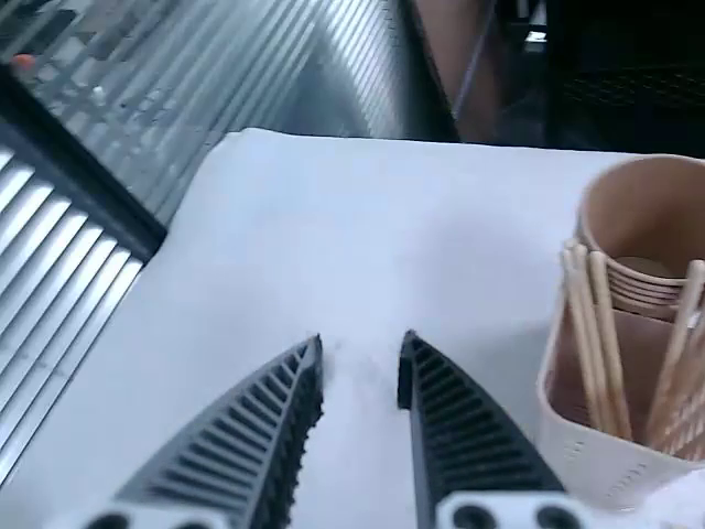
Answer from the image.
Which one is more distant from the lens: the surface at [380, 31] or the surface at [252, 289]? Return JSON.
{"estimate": "surface at [380, 31]"}
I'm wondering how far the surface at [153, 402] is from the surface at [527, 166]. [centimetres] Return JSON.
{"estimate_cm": 43.2}
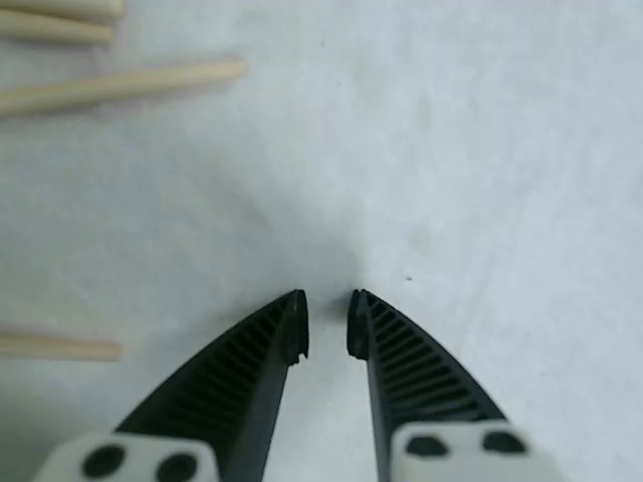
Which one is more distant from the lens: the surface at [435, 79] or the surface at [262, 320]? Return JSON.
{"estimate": "surface at [435, 79]"}
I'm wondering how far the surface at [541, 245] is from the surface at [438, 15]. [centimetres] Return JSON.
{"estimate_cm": 8.4}
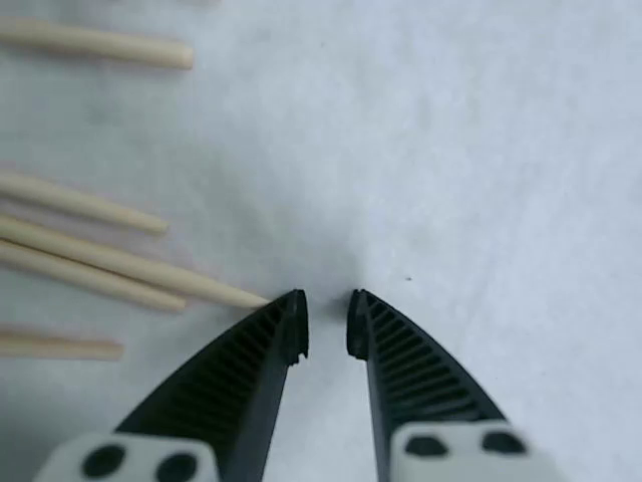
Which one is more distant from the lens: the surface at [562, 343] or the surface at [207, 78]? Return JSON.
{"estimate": "surface at [562, 343]"}
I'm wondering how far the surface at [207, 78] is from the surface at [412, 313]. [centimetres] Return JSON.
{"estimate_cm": 9.9}
